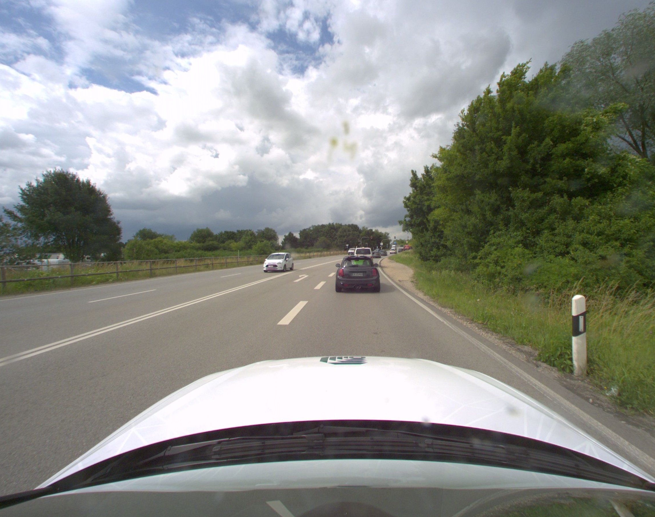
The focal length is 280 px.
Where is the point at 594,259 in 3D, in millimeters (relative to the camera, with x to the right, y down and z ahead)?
(8170, 50, 8174)

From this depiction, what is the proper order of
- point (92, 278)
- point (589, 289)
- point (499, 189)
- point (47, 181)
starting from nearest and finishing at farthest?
1. point (589, 289)
2. point (499, 189)
3. point (92, 278)
4. point (47, 181)

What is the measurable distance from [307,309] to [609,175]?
11126 mm

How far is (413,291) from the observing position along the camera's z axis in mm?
10921

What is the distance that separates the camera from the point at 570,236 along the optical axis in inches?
347

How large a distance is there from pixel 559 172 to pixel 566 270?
5.01 metres

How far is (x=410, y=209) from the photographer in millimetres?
25936

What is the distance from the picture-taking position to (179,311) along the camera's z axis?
7722 millimetres

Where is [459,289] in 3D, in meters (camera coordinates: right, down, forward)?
(5.04, 1.16, 10.44)

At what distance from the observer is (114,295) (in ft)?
37.0

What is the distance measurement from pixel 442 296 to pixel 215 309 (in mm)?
6808

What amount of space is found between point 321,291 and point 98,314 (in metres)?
6.85

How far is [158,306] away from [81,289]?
7.75 metres

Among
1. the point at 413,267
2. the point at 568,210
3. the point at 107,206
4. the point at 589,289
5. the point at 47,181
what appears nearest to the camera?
the point at 589,289

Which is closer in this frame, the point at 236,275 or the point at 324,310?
the point at 324,310

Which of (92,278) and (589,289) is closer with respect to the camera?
(589,289)

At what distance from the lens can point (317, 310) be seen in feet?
24.5

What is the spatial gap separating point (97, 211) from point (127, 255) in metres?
10.5

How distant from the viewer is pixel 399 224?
26778 millimetres

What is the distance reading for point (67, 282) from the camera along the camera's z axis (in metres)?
14.2

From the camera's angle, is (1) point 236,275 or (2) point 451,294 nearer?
(2) point 451,294

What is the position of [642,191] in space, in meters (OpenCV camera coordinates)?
(10.41, -2.16, 8.71)

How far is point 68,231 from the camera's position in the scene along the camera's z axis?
36.9 metres
